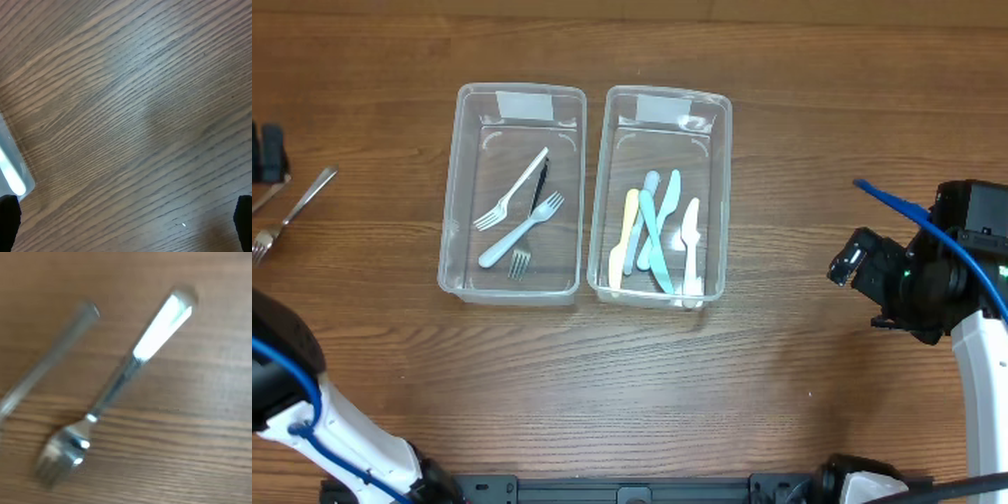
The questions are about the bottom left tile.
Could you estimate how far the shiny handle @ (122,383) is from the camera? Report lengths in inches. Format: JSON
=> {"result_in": 10.7}
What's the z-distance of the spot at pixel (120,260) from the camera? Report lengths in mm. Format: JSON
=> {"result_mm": 267}
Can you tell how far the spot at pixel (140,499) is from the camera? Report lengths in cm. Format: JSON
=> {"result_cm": 27.7}
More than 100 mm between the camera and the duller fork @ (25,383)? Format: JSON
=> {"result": true}
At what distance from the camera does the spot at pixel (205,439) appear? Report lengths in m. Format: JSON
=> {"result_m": 0.270}
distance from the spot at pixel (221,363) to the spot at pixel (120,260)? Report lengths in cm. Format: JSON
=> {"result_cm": 10.3}
